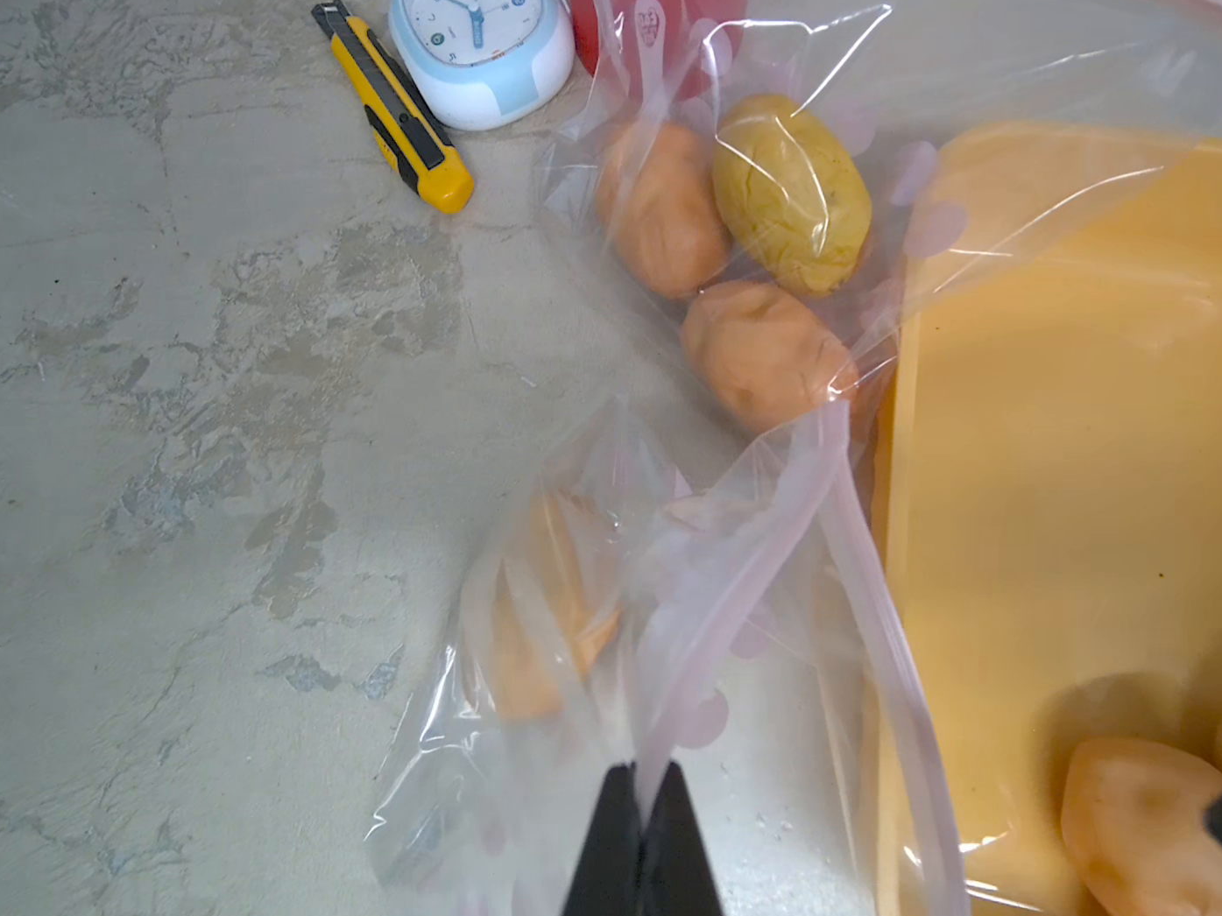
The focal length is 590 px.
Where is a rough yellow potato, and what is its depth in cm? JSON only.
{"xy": [795, 205], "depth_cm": 25.0}
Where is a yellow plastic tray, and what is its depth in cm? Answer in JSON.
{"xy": [1192, 468], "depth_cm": 30.5}
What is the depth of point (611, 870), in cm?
7.2
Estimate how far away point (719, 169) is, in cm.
26.9
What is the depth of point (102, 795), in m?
0.283
